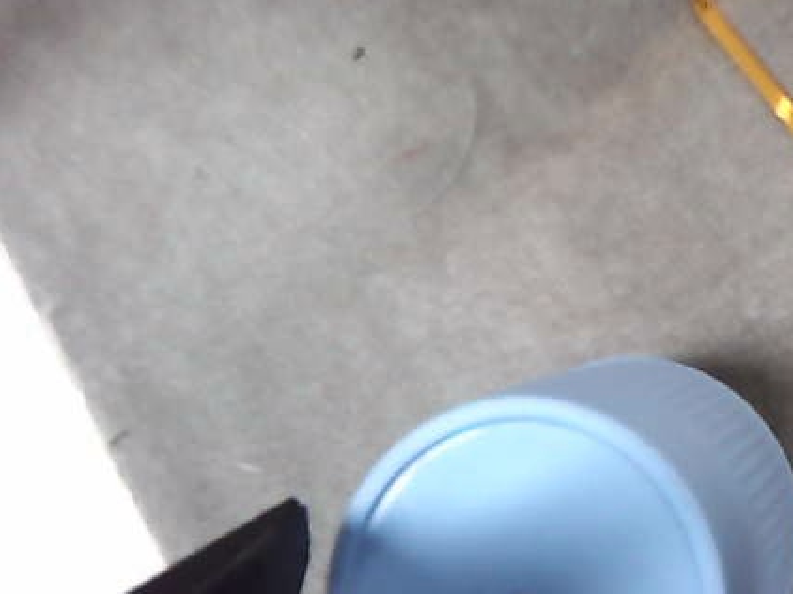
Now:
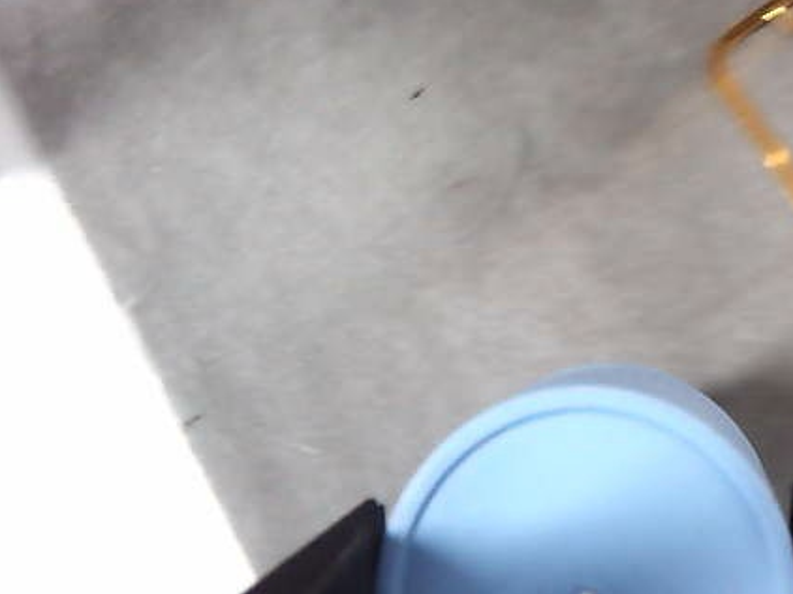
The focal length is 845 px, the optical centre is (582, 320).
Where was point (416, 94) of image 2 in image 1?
[359, 54]
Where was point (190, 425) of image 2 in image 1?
[116, 444]
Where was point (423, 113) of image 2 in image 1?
[368, 75]
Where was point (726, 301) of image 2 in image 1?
[726, 271]
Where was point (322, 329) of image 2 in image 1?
[260, 329]
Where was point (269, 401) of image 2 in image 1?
[203, 414]
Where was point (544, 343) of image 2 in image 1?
[514, 331]
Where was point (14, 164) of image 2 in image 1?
out of view
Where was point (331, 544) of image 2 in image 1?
on the gripper
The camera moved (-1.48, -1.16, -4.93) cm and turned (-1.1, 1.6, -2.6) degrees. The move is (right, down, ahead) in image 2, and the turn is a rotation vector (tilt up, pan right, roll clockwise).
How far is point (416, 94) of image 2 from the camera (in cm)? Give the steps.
In image 1: (359, 54)
Lens distortion: small
Corrected for the turn = (359, 54) rotated by (1.1, -1.6, 2.6) degrees = (345, 23)
Parallax in x = 345 − 416 = -71 px
Pixels from centre = 345 − 582 = -237 px
Depth = (focal length × move right − pixels from centre × move ahead) / parallax = (845 × (-1.48) − (-237) × (-4.93)) / (-71) = (-1250.6 − 1168.41) / (-71) = -2419.01 / (-71) = 34.1 cm
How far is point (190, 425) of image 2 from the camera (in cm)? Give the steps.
In image 1: (116, 444)
Lens distortion: small
Corrected for the turn = (116, 444) rotated by (1.1, -1.6, 2.6) degrees = (81, 407)
Parallax in x = 81 − 190 = -109 px
Pixels from centre = 81 − 582 = -501 px
Depth = (focal length × move right − pixels from centre × move ahead) / parallax = (845 × (-1.48) − (-501) × (-4.93)) / (-109) = (-1250.6 − 2469.93) / (-109) = -3720.53 / (-109) = 34.1 cm
